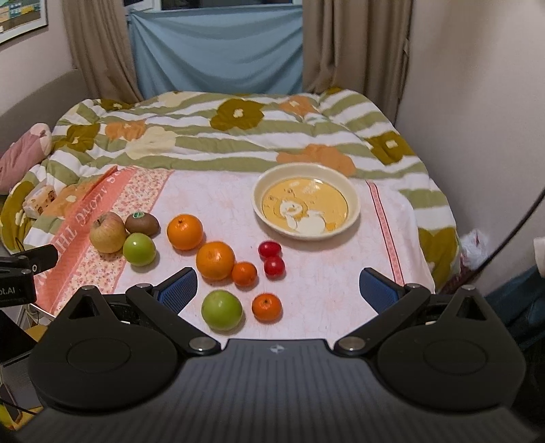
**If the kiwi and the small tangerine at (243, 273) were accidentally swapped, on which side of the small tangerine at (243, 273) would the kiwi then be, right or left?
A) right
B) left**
A

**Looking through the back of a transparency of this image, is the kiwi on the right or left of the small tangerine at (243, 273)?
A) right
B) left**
A

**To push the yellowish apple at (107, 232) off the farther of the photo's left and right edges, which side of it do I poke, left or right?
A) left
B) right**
A

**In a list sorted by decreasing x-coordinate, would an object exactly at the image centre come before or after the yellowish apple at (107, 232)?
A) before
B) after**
A

